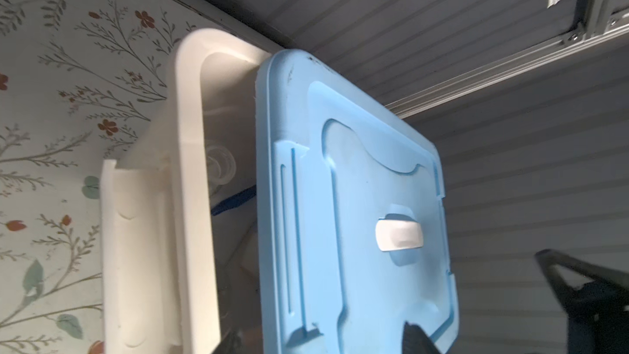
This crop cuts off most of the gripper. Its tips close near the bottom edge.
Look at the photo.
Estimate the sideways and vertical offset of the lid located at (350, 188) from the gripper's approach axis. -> Right by 2.3 centimetres / down by 2.2 centimetres
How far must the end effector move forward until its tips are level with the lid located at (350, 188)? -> 13.5 centimetres
